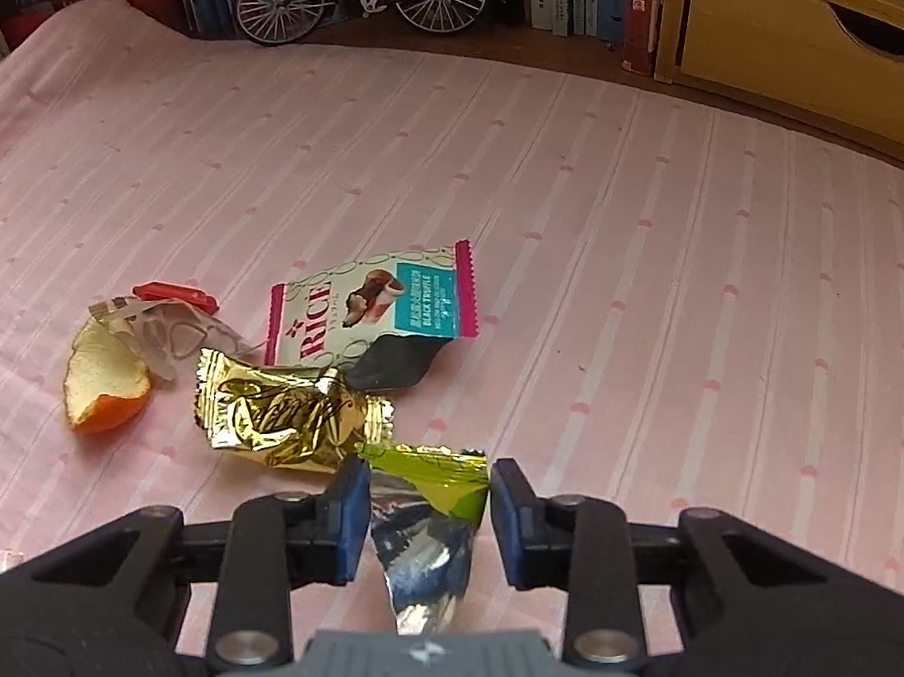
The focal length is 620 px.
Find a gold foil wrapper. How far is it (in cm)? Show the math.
Pixel: (272, 416)
Opposite edges: (195, 401), (391, 429)
Span in pixels = sqrt((391 - 195)^2 + (429 - 401)^2) = 198 px
True span ≈ 6.8 cm
Depth = focal length * true span / span in pixels = 620 * 6.8 / 198 = 21.3 cm
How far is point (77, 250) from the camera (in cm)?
29.2
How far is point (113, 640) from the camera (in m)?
0.05
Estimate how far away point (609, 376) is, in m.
0.22
